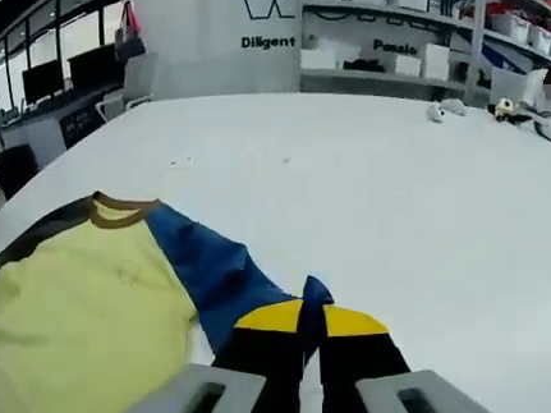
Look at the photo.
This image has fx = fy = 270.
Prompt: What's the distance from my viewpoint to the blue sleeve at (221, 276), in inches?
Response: 10 inches

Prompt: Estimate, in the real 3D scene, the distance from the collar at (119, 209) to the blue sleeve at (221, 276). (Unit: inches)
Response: 9 inches

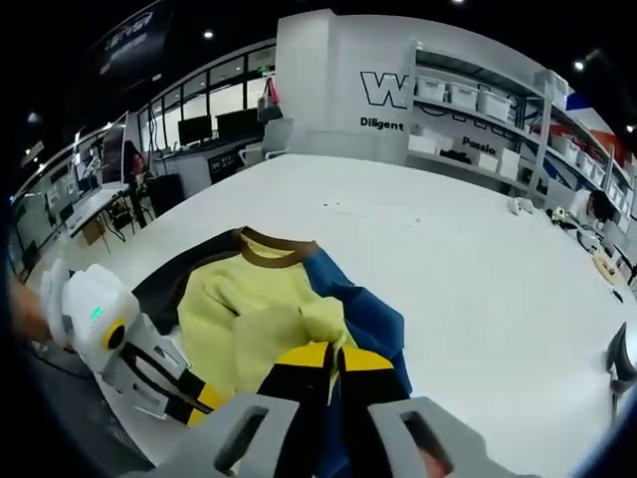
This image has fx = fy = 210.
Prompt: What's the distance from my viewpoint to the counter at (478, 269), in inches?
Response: 13 inches

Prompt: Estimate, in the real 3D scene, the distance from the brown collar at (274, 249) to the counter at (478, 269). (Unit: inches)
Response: 15 inches

